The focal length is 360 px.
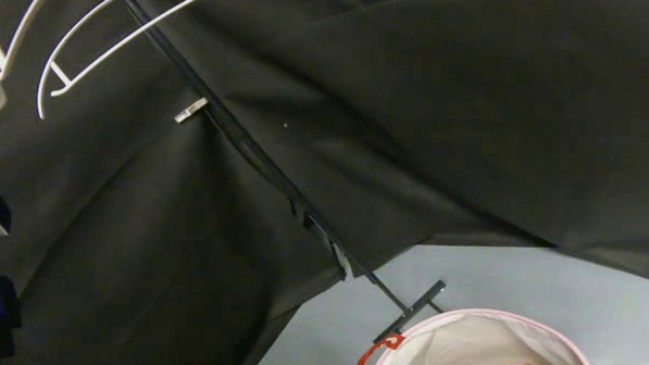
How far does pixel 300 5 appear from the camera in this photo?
2.013ft

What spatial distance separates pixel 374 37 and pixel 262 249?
0.889m

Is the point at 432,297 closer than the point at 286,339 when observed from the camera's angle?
Yes

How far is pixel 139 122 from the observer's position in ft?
2.836

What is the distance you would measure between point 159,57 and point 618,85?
1.029 m

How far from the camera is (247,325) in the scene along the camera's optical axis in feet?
4.245

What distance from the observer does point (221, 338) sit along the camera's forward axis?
4.072 ft

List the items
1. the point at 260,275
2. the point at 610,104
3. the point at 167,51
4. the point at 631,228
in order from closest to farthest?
1. the point at 610,104
2. the point at 631,228
3. the point at 167,51
4. the point at 260,275

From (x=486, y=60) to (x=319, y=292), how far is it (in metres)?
1.171

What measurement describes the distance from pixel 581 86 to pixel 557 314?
0.542 metres

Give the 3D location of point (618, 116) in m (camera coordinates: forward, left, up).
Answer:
(0.401, -0.452, 0.149)

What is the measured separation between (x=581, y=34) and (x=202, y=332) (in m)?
1.481

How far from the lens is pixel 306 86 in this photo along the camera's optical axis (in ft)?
2.569

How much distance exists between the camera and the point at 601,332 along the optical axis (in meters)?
0.464

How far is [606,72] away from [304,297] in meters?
1.335

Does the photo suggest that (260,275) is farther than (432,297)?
Yes

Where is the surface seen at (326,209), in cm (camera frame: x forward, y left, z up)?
(103.7, -0.6, -9.0)

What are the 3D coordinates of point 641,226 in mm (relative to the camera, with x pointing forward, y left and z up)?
(471, -623, -69)

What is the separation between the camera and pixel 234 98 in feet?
2.967

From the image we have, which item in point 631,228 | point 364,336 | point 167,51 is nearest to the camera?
point 631,228

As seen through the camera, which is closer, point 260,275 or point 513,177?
point 513,177

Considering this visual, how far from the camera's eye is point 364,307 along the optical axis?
1.091 metres

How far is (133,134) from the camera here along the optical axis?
34.06 inches
